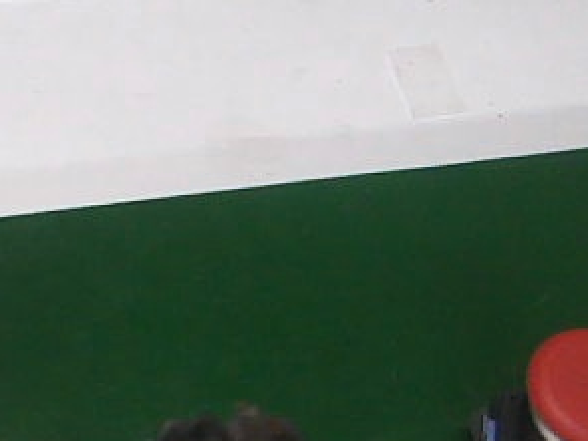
Which of these is closer to the viewer: the surface at (x=115, y=256) or the surface at (x=99, y=117)?
A: the surface at (x=99, y=117) B: the surface at (x=115, y=256)
=> B: the surface at (x=115, y=256)
What distance separates the surface at (x=345, y=154) from the camera?
A: 19 in B: 35 in
=> A: 19 in
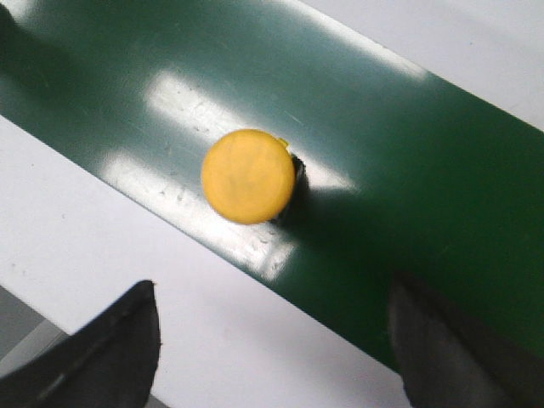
What distance separates the surface at (x=272, y=362) from the camera?
A: 6 in B: 12 in
=> B: 12 in
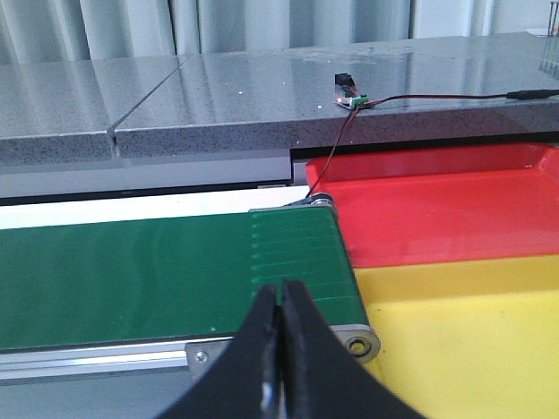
What distance separates the surface at (x=339, y=84) from the camera?
A: 114 in B: 55 in C: 27 in
=> C: 27 in
